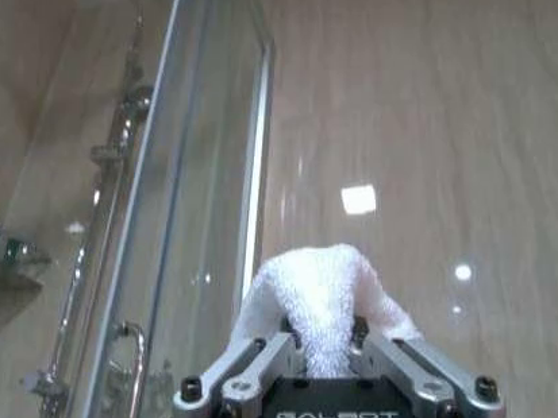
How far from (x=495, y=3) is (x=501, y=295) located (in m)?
0.713

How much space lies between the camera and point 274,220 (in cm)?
119.9

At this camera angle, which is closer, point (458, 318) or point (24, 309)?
point (458, 318)

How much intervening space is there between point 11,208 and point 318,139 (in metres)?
1.007

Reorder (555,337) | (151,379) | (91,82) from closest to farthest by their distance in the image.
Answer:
(151,379)
(555,337)
(91,82)

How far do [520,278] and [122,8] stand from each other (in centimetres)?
156.8

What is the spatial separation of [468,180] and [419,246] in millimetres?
188

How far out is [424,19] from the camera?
1332 millimetres

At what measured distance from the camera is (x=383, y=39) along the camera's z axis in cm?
134.6

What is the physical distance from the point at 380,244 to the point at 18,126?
124.1 centimetres

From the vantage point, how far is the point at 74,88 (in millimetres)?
1613

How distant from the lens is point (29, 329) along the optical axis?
126.4 centimetres

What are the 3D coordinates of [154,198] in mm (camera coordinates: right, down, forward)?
(-216, -14, 777)

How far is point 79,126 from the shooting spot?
5.010ft

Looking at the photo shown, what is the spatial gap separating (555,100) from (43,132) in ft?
5.298

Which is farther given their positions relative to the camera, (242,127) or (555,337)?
(242,127)

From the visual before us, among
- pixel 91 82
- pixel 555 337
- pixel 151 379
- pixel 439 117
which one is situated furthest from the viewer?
pixel 91 82

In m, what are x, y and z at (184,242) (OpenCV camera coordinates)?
(-0.179, 0.046, 0.849)

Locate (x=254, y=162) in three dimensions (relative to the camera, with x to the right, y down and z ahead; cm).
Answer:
(-6.8, -10.2, 126.5)

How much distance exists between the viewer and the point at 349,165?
3.940 ft

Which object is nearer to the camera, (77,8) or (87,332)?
(87,332)

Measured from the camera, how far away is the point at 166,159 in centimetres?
82.2

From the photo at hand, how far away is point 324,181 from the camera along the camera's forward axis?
120.5 cm
